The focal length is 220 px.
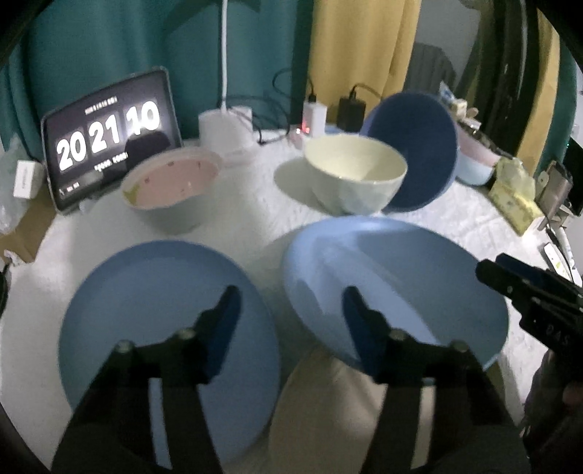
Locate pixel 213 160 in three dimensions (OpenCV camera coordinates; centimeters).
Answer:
(-9.0, -8.8, 24.1)

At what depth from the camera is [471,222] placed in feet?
0.874

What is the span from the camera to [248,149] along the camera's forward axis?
1.148ft

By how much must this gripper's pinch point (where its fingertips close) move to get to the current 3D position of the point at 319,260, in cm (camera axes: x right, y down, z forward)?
(2.5, -1.4, 5.7)

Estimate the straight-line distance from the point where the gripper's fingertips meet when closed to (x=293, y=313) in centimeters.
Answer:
5.3

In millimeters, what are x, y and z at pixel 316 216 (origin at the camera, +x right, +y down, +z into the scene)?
(31, -22, 257)

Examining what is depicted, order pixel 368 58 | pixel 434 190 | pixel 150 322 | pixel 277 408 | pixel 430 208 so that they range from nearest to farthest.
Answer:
pixel 277 408 < pixel 150 322 < pixel 434 190 < pixel 430 208 < pixel 368 58

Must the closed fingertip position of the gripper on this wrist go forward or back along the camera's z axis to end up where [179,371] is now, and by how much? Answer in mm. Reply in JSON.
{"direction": "back", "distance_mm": 76}

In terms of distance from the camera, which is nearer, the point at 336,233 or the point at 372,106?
the point at 336,233

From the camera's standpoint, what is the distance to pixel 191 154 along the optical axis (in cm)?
25.2

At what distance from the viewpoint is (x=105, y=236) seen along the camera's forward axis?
210 mm

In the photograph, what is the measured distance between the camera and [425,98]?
0.198m

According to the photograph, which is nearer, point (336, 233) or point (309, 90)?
point (336, 233)

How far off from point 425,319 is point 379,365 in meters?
0.117

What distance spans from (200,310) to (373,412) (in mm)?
154

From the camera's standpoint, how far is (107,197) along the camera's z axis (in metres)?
0.261

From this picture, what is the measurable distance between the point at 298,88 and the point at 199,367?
1.538 feet

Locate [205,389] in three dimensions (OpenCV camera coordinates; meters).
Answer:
(-0.058, 0.107, 0.120)

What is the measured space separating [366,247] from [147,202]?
25.2 cm

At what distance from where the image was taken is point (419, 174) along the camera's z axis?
24.1cm

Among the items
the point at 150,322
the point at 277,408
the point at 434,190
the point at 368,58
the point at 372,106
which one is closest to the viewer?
the point at 277,408

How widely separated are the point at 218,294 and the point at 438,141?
0.950 ft

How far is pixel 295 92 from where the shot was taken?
1.259 ft

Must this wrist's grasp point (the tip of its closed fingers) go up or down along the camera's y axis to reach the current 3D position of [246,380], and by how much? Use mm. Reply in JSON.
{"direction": "down", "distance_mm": 62}

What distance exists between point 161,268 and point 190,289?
0.120 feet

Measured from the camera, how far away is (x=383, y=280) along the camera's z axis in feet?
0.618

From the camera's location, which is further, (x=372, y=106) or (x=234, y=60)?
(x=372, y=106)
